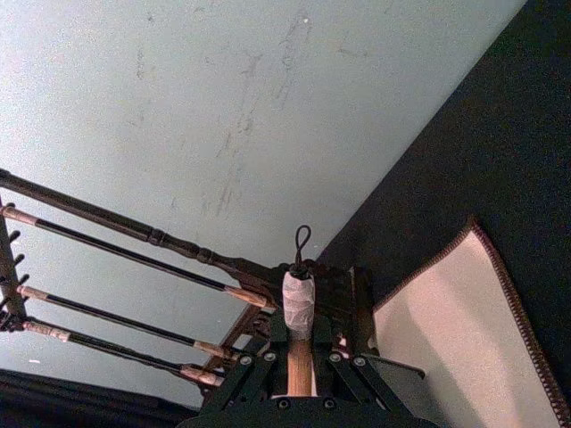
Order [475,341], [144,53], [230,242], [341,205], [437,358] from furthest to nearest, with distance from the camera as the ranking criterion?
[230,242] > [341,205] > [144,53] > [437,358] > [475,341]

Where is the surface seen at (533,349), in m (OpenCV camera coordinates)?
(0.123, 0.067, 0.172)

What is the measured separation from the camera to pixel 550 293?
0.179m

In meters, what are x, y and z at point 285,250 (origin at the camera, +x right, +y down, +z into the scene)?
(0.002, 0.053, 0.517)

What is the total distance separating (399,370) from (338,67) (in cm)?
26.3

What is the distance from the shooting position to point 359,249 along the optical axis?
398 mm

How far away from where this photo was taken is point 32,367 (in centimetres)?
93.2

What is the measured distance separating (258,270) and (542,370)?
7.67 inches

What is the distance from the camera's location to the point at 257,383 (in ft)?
0.395

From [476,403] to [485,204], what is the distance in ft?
0.417

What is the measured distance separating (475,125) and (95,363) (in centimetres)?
97.6

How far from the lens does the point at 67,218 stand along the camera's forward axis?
50.9 centimetres

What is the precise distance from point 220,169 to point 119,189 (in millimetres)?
147

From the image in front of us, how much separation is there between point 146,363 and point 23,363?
2.447 ft

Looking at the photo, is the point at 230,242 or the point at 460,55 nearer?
the point at 460,55

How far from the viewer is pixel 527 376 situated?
0.171m

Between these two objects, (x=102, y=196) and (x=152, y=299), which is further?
(x=152, y=299)

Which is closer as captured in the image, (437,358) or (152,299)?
(437,358)

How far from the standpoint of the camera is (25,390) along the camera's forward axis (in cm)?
93.1

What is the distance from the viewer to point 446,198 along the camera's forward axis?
11.16 inches

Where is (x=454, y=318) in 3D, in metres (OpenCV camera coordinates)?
(0.112, 0.069, 0.229)

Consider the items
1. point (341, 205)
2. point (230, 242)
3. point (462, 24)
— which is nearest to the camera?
point (462, 24)

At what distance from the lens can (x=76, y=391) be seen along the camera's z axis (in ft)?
3.143
